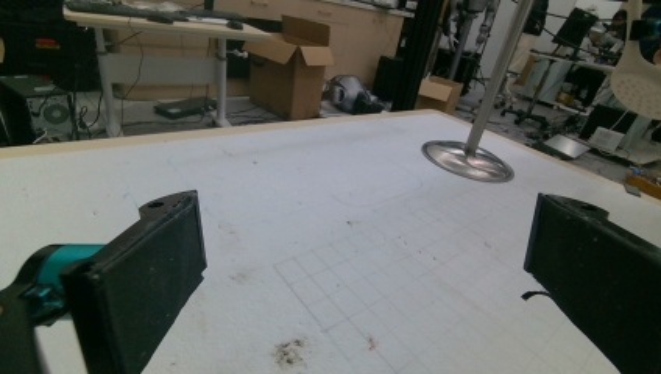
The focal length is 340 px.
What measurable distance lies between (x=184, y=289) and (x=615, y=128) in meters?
4.002

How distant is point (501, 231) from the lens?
0.385 m

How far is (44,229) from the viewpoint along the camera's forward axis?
26.7cm

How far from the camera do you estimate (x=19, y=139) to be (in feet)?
4.421

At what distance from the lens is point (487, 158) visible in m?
0.568

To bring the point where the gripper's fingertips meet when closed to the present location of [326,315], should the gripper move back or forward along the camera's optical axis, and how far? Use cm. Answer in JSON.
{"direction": "forward", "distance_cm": 12.7}

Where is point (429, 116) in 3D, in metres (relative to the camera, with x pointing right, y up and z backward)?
(0.230, 0.165, -0.787)

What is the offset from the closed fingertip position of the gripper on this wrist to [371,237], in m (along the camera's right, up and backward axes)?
(0.031, -0.042, -0.218)

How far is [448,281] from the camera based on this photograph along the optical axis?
29.5cm

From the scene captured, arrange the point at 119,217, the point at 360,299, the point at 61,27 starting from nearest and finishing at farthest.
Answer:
the point at 360,299, the point at 119,217, the point at 61,27

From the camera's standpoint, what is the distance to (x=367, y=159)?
500 millimetres

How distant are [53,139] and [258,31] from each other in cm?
100.1

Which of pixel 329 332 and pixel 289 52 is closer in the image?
pixel 329 332

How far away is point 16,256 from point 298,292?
0.667 feet

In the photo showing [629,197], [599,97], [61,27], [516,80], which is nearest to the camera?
[629,197]

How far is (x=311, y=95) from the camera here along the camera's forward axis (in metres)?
2.461

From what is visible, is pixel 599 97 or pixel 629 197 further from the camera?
pixel 599 97

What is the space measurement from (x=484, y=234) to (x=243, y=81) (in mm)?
2604

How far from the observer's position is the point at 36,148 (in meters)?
0.372

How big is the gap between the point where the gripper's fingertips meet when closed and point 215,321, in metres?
0.159

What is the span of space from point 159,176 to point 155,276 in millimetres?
329

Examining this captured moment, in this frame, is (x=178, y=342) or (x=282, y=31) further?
(x=282, y=31)

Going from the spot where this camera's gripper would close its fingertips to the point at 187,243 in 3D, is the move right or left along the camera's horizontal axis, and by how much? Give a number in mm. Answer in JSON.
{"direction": "left", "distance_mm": 46}

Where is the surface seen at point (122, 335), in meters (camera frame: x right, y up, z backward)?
(-0.037, -0.027, -0.060)

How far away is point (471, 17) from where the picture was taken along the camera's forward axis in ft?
11.119

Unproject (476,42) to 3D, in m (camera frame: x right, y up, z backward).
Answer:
(1.591, 1.580, -3.682)

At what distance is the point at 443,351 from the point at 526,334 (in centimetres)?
7.7
